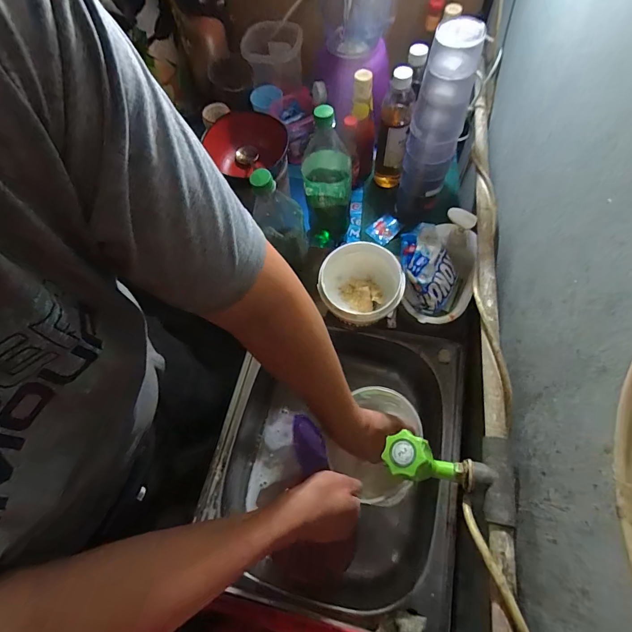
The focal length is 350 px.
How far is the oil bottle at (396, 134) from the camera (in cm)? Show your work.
Opposite edges: (405, 64), (381, 187)
True span ≈ 25.4 cm
Apparent span = sqrt((405 - 381)^2 + (187 - 64)^2) = 125 px
Depth = focal length * true span / apparent span = 350 * 25.4 / 125 = 71.1 cm
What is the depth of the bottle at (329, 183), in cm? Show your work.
Opposite edges: (322, 104), (332, 245)
True span ≈ 25.5 cm
Apparent span = sqrt((332 - 322)^2 + (245 - 104)^2) = 141 px
Depth = focal length * true span / apparent span = 350 * 25.5 / 141 = 63.3 cm
